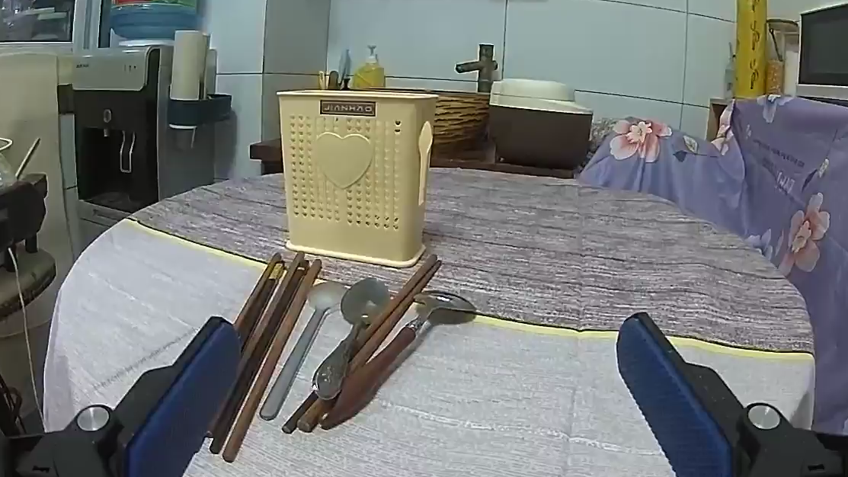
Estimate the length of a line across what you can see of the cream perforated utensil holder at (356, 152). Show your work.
Real size ≈ 13.6 cm
Edges: (284, 174), (426, 180)
Size in the image = √((426 - 284)² + (180 - 174)²) = 142 px
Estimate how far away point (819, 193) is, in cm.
63.0
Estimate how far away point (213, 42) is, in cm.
117.0
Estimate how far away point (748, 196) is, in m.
0.923
